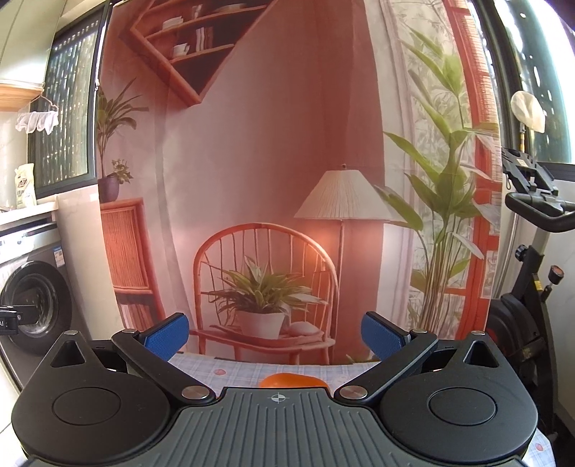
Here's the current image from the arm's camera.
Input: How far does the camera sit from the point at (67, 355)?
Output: roughly 0.068 m
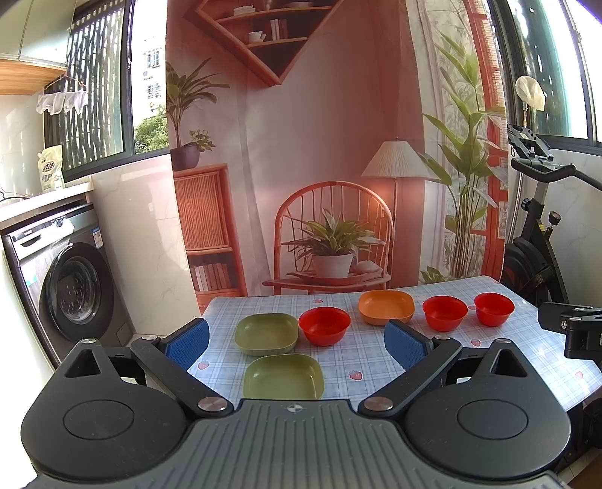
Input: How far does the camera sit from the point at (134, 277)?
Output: roughly 1.384 m
